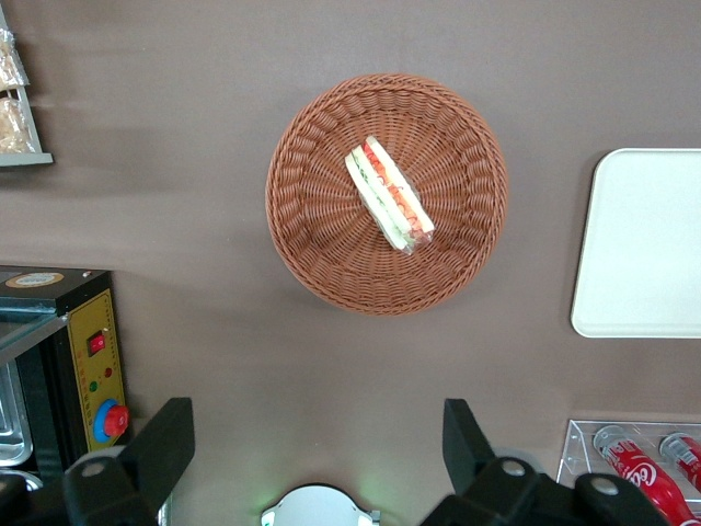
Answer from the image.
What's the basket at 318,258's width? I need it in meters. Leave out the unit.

0.289

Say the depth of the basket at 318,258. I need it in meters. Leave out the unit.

0.571

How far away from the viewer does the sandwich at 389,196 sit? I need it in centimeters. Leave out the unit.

47.0

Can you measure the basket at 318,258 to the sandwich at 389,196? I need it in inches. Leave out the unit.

5.8

